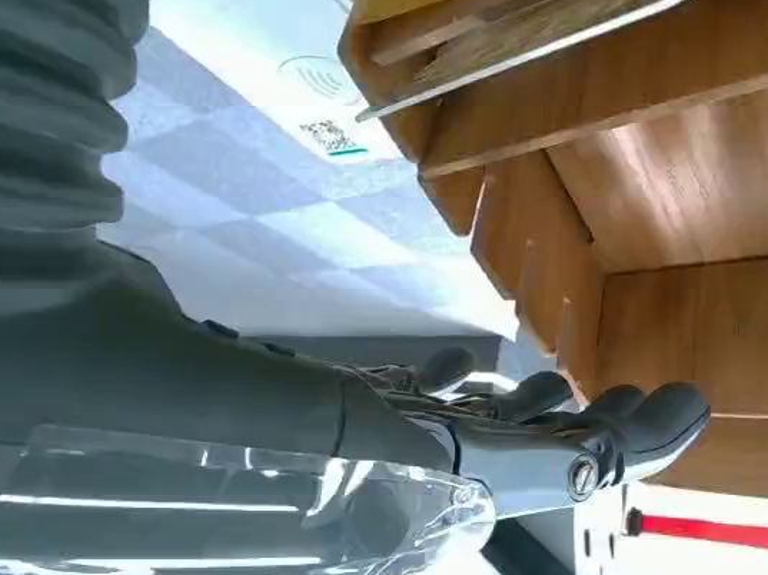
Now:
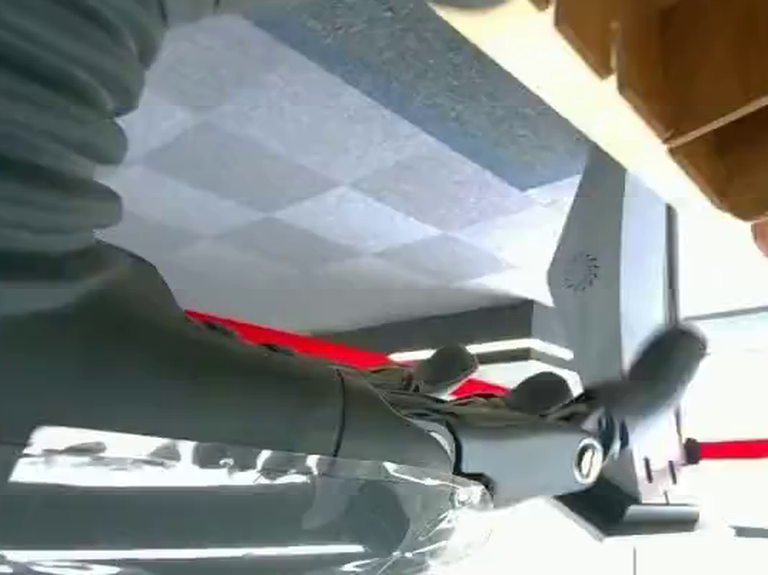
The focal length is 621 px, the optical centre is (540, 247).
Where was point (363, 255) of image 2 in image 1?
[340, 269]
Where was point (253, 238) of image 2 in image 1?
[233, 236]
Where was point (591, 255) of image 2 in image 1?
hidden
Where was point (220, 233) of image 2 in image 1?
[200, 228]
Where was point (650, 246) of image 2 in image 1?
hidden
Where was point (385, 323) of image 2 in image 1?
[352, 336]
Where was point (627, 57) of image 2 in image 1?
[569, 334]
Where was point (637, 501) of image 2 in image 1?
out of view
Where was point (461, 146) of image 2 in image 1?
hidden
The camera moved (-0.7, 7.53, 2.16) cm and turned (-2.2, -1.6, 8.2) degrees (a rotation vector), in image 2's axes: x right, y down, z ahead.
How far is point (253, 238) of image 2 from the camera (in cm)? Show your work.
Same point in image 1: (233, 236)
Lens distortion: small
With the camera's turn undone = (233, 236) rotated by (2.2, 1.6, -8.2) degrees = (254, 255)
Disparity in y = 255 − 238 = 17 px
Pixels from centre = 255 − 247 = 8 px
Depth = (focal length × move down − pixels from centre × move ahead) / disparity = (621 × 7.53 − 8 × 2.16) / 17 = (4676.13 − 17.28) / 17 = 4658.85 / 17 = 274.1 cm
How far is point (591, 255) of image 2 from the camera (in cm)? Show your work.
Same point in image 1: hidden, so can't triangulate
Depth by eye ≈ 137.1 cm
